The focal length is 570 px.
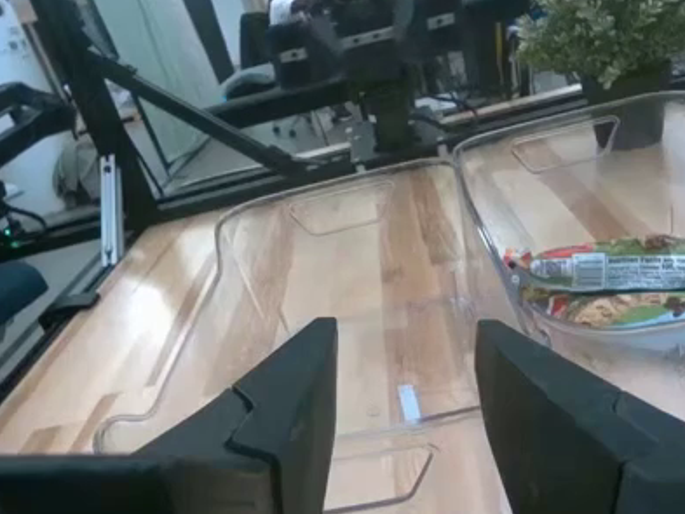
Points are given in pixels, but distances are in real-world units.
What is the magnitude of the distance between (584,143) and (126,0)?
3.469 m

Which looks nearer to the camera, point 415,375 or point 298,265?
point 415,375

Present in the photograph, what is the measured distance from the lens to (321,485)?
3.47 inches

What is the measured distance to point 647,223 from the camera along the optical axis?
0.446 meters

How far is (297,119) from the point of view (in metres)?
1.143

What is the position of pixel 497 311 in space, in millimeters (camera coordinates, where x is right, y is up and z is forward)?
(110, -38, 398)

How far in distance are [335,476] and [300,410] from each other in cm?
25.5

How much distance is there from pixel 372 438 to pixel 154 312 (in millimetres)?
295

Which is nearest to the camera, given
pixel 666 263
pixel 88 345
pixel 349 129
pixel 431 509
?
pixel 431 509

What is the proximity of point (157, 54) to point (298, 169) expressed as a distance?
3254mm

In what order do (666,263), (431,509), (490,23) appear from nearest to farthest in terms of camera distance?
(431,509) < (666,263) < (490,23)

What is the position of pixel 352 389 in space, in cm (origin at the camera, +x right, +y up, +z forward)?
(0.7, -8.5, 36.5)

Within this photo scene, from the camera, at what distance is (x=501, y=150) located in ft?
2.244

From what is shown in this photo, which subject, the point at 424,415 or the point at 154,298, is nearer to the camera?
the point at 424,415

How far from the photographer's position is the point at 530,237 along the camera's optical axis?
1.572 feet

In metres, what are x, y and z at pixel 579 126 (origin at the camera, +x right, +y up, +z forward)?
(0.267, 0.147, 0.624)

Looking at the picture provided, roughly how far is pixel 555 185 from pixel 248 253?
1.066 ft

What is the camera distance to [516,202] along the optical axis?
0.546m

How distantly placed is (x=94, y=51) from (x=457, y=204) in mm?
474

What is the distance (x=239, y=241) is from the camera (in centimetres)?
64.7

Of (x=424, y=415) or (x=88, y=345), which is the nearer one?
(x=424, y=415)

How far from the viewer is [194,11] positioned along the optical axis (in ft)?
12.309

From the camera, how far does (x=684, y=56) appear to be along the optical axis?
20.36 inches
